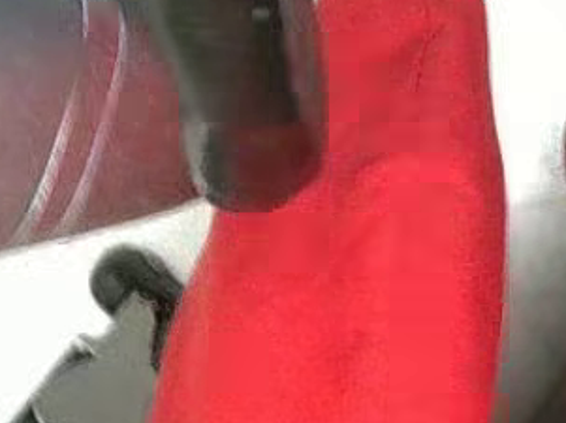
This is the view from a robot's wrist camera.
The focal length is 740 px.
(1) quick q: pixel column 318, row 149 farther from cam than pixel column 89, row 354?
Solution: no
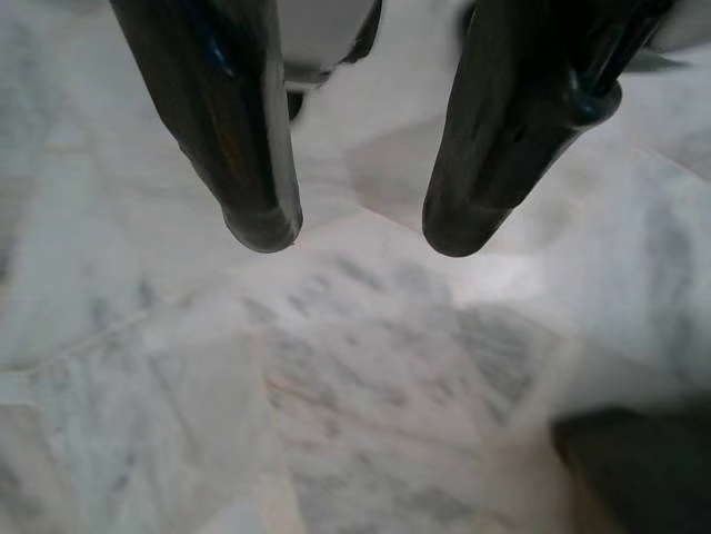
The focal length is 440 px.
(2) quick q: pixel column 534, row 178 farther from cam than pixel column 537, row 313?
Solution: no
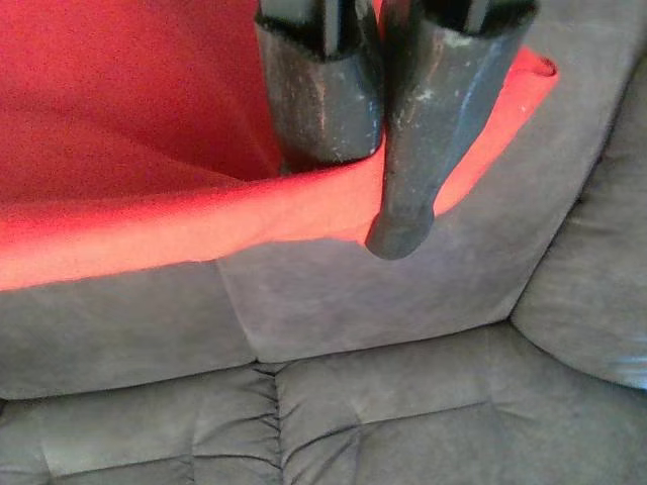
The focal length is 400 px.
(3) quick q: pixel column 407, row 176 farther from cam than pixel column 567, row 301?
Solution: no
